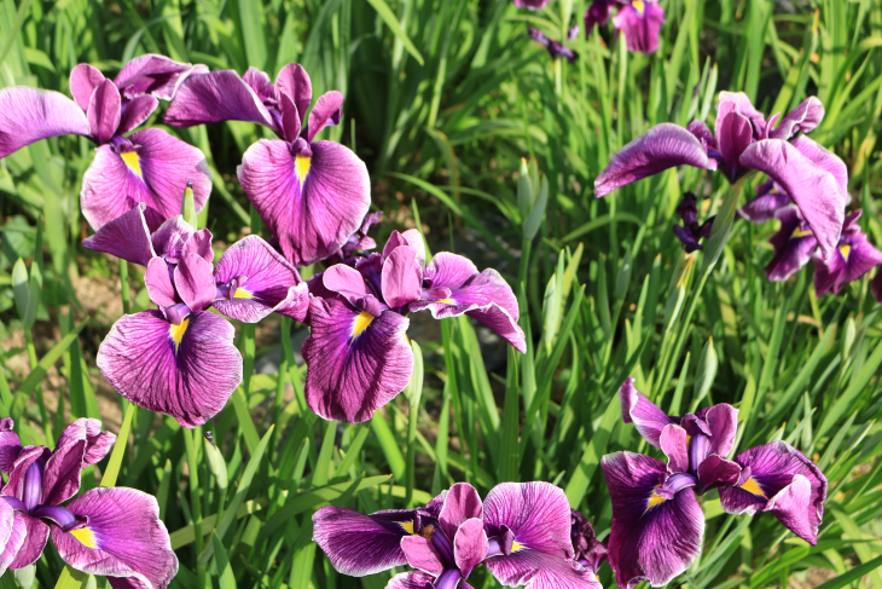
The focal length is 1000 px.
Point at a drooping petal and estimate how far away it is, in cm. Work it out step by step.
Pixel: (173, 364)
Opposite edges: (98, 350), (241, 377)
Size in pixels = √((241 - 98)² + (377 - 350)²) = 146 px
Physical size ≈ 7.5 cm
Distance from the camera = focal length · physical size / size in pixels = 1000 · 7.5 / 146 = 51.4 cm
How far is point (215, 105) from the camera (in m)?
0.60
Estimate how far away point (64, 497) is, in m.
0.51
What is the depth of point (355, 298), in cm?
54.7
